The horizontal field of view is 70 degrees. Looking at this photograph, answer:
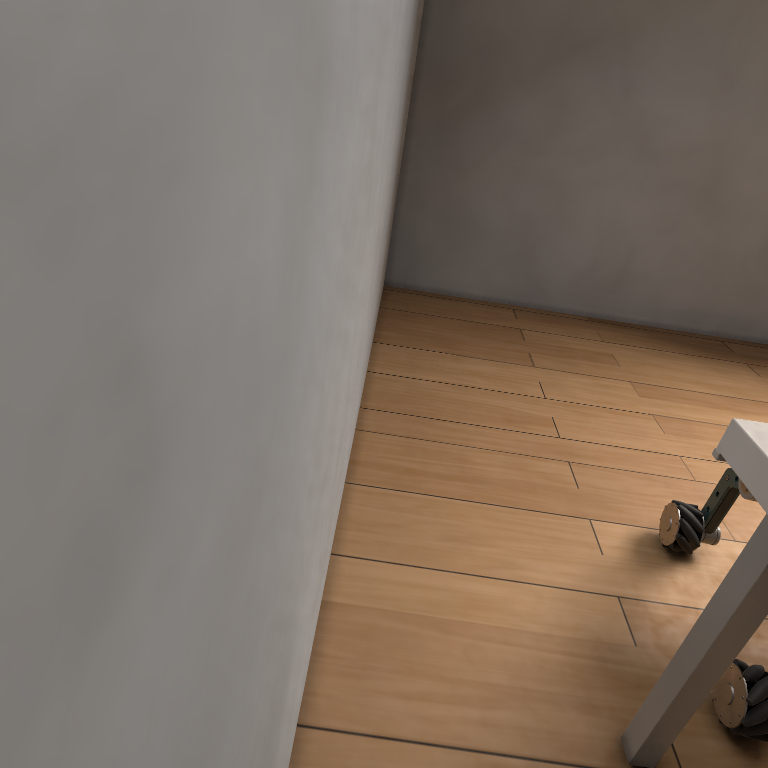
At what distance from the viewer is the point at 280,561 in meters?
0.431

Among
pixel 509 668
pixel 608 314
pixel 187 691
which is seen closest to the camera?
pixel 187 691

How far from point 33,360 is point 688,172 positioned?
326.9 cm

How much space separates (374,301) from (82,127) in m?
1.788

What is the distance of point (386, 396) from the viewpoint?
6.869 ft

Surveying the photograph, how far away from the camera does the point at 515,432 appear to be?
1999 millimetres

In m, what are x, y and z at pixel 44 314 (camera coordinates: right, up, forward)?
(-0.055, 0.011, 0.089)

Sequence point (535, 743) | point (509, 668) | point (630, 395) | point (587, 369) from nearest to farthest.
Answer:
point (535, 743), point (509, 668), point (630, 395), point (587, 369)

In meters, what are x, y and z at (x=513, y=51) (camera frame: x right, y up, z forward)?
(0.600, 1.540, 2.546)

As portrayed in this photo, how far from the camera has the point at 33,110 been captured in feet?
0.259

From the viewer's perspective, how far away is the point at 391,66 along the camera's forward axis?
0.869 m

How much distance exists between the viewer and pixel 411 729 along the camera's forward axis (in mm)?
1050

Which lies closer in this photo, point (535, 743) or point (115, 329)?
point (115, 329)

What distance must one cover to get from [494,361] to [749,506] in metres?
1.098

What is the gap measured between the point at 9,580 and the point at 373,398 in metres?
1.978

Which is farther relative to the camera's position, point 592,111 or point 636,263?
point 636,263

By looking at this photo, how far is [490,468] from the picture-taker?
70.57 inches

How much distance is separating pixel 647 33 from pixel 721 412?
1.726 m

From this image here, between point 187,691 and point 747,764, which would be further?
point 747,764

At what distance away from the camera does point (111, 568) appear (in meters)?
0.128

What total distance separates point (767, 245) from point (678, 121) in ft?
2.775

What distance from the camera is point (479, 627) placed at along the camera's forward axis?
4.154ft

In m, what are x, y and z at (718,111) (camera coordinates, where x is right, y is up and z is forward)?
(1.588, 1.294, 2.610)
